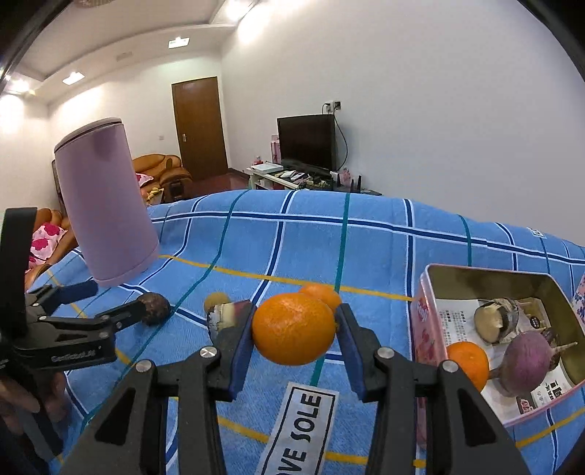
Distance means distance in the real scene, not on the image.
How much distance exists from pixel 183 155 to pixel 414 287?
14.663 feet

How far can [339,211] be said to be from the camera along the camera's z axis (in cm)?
26.5

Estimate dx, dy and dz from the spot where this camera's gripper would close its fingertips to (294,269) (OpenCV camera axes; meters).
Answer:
(-0.002, -0.017, 0.123)

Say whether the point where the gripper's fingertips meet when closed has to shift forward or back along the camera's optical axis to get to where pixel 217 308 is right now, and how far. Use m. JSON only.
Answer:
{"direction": "forward", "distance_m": 0.042}

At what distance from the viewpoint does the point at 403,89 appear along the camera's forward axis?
96.0cm

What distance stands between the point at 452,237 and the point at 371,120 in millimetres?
1407

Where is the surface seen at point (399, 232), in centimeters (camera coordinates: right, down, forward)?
(11.9, -2.1, 23.7)

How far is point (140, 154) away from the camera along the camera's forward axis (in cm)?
311.2

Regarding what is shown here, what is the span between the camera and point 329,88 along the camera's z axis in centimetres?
142.4

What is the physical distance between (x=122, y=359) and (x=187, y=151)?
4.415 metres

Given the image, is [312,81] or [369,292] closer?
[369,292]

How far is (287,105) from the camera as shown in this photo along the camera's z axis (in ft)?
6.468

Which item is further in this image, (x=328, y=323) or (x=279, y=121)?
(x=279, y=121)

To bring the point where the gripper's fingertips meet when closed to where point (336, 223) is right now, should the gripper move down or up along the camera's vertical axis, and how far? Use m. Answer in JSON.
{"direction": "up", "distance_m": 0.070}

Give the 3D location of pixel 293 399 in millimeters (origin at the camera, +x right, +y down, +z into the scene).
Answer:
(-1, 105, 134)

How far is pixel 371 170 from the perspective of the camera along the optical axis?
1447mm

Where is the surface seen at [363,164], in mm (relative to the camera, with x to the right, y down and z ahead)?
(499, -626, 1482)

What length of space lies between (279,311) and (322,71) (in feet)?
6.574

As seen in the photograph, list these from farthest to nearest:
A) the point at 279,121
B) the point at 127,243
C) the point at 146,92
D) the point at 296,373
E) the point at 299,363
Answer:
the point at 146,92, the point at 279,121, the point at 127,243, the point at 296,373, the point at 299,363

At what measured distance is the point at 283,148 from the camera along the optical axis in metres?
2.042

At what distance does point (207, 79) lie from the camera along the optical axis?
3095 mm

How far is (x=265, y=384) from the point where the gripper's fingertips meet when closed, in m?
0.068

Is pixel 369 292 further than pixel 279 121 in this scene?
No

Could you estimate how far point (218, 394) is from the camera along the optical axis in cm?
6.1

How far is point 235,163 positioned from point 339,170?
286.3cm

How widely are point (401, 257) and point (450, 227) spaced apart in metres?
0.078

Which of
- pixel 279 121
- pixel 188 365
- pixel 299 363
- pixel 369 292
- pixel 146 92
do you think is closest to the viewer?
pixel 188 365
